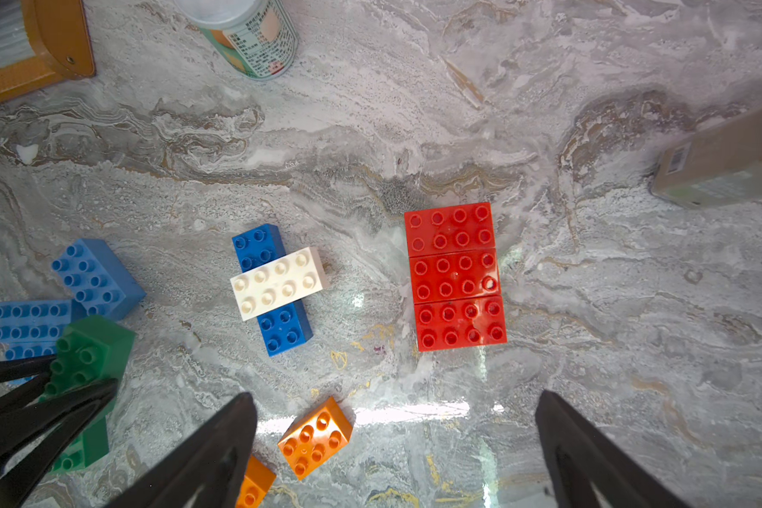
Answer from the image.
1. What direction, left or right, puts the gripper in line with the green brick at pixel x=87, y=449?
Confirmed: left.
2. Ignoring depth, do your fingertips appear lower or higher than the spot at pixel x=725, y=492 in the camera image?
In the camera image, the fingertips appear higher than the spot at pixel x=725, y=492.
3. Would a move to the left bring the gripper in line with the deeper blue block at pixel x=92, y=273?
Yes
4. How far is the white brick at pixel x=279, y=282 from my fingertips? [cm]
14.8 centimetres in a straight line.
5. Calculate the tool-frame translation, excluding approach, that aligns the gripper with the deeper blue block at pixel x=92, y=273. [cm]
Go 25.1 centimetres left and 4.0 centimetres down.
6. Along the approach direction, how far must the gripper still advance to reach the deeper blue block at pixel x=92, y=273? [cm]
14.0 centimetres or so.
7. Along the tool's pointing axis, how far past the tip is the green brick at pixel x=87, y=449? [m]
Something like 0.077 metres.
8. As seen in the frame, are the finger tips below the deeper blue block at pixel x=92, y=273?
Yes.
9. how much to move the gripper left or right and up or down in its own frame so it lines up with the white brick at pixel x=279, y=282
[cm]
Go 8.5 centimetres left and 3.1 centimetres down.
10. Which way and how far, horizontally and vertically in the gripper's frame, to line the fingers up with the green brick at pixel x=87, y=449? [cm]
Move the gripper 25.0 centimetres left and 15.7 centimetres down.
